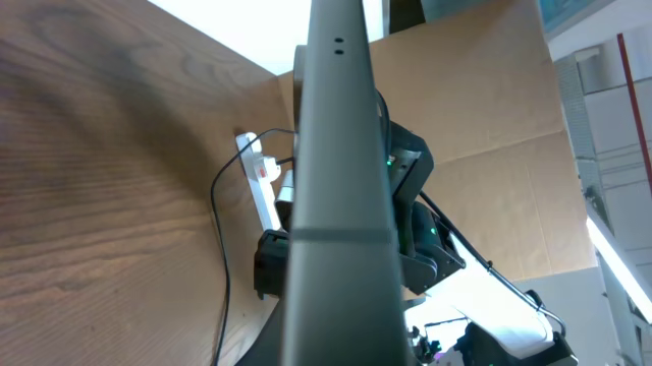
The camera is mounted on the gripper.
- How much larger is the depth of the spot at 604,325 than that of the spot at 116,153? Use a full sentence.
- Seen from the camera, the spot at 604,325 lies further off than the spot at 116,153 by about 2665 millimeters.
- How much larger is the depth of the spot at 627,124 than that of the spot at 503,324? Use a full sentence.
- Seen from the camera, the spot at 627,124 lies further off than the spot at 503,324 by about 2232 millimeters.
- How much larger is the depth of the spot at 580,23 than that of the spot at 572,226? Use a full sentence.
- Seen from the camera, the spot at 580,23 lies further off than the spot at 572,226 by about 1145 millimeters.
- In this picture, how far from the camera is the spot at 51,281? Use a full sentence.
- The depth of the spot at 51,281 is 264 millimeters.
- From the spot at 503,324, how far is the spot at 116,153? Use a full sentence.
- Measured point to point, the spot at 503,324 and the spot at 116,153 are 465 millimeters apart.
